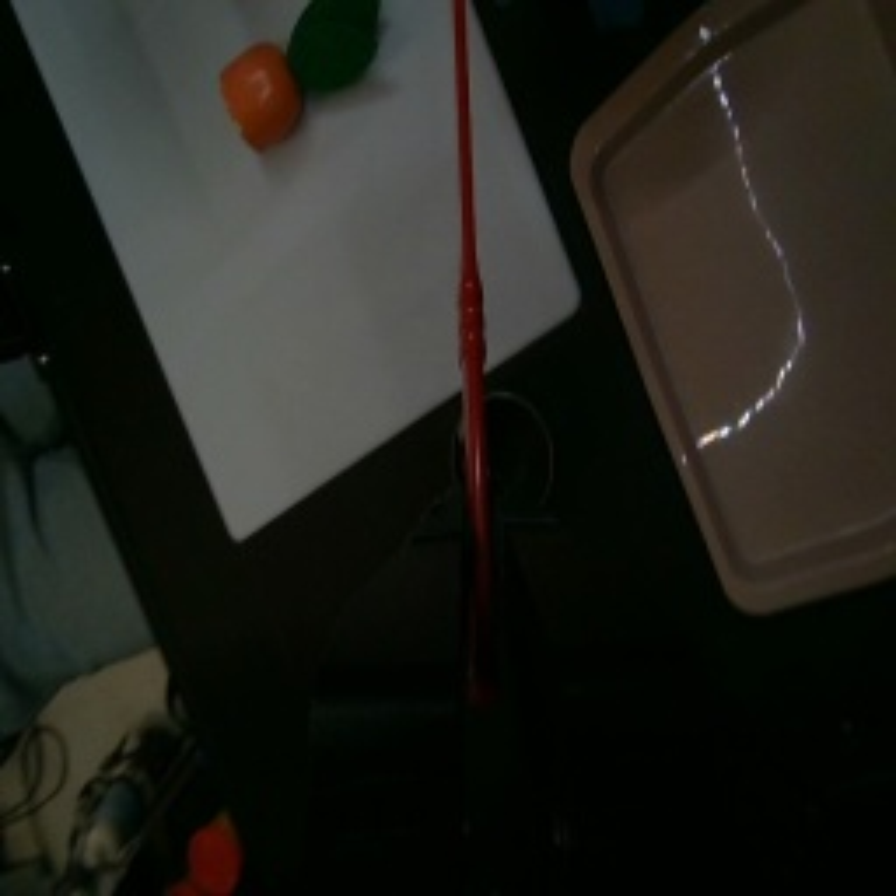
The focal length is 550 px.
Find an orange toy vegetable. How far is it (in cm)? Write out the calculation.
Pixel: (260, 89)
Endpoints: (229, 110), (296, 81)
Apparent size = sqrt((296 - 229)^2 + (110 - 81)^2) = 73 px
Actual size: about 4.1 cm
Distance from the camera = focal length * actual size / apparent size = 550 * 4.1 / 73 = 30.9 cm
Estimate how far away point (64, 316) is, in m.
0.438
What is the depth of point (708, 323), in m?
0.278
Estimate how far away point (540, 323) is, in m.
0.309
